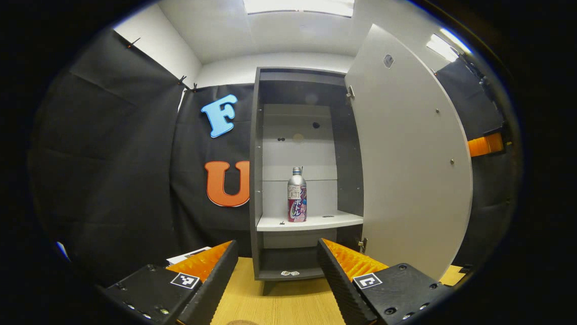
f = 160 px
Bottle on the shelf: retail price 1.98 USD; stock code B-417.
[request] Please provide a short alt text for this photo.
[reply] A fisheye view from a gripper shows an open cabinet with a bottle standing on its shelf.
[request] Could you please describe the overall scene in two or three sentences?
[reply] A two-fingered gripper with orange parts and black-and-white markers faces a tall, dark-framed cabinet whose pale door stands open to the right. A single bottle stands on a white shelf inside the cabinet. Dark fabric hangs to the left, bearing a blue letter F and an orange letter U, and a wooden surface lies below.
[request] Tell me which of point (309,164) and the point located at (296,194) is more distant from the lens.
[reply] point (309,164)
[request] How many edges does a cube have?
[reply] A cube has twelve edges.
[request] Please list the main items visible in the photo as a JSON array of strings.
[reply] ["bottle", "cabinet", "open cabinet door", "white shelf", "blue letter F", "orange letter U", "dark fabric", "wooden surface", "gripper fingers", "ceiling light"]
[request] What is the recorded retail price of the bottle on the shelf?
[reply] 1.98 USD
